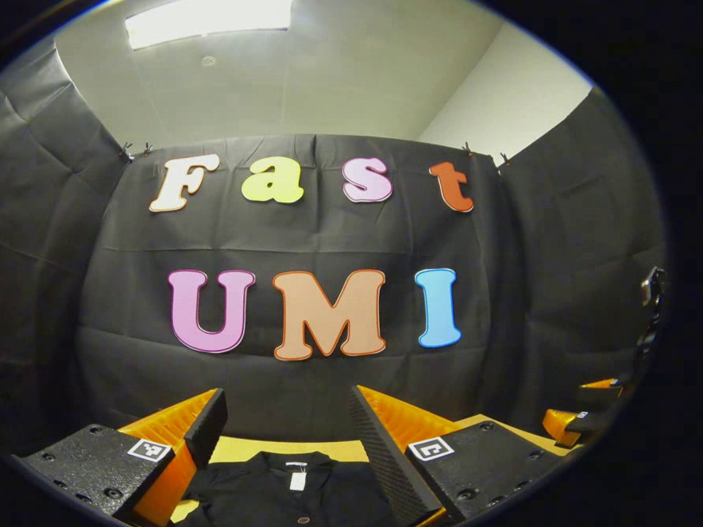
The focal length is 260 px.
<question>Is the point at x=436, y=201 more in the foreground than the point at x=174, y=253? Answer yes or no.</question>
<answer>no</answer>
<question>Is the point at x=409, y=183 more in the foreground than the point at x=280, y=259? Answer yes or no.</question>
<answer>no</answer>
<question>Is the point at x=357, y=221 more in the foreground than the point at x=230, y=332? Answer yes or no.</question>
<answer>no</answer>
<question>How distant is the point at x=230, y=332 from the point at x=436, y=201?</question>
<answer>approx. 86.7 centimetres</answer>
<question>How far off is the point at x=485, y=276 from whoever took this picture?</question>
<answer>approx. 79.6 centimetres</answer>
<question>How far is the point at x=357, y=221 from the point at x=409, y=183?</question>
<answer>approx. 28.5 centimetres</answer>
